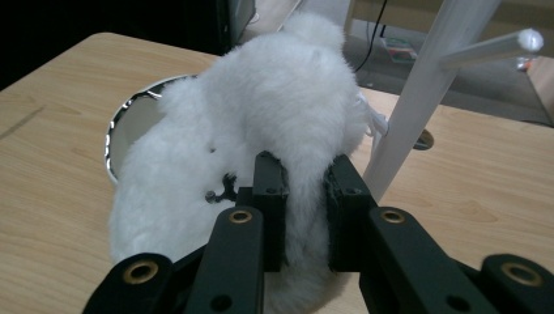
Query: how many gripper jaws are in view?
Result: two jaws
Query: How much distance lies between the fluffy white plush toy seen at 278,100 and point 540,73, point to point in centimeters?
Result: 226.9
Query: From the camera's point of view, how much farther is point 197,145 than the fluffy white plush toy seen at 278,100 in centimeters?
Result: 3.5
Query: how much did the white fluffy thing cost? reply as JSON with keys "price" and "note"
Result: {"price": null, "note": "can't tell the price from a photo"}
Query: What's the depth to point 314,107 in centimeters?
Result: 9.4
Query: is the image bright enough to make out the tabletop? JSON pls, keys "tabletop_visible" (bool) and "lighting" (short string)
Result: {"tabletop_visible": true, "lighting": "indoor, adequate"}
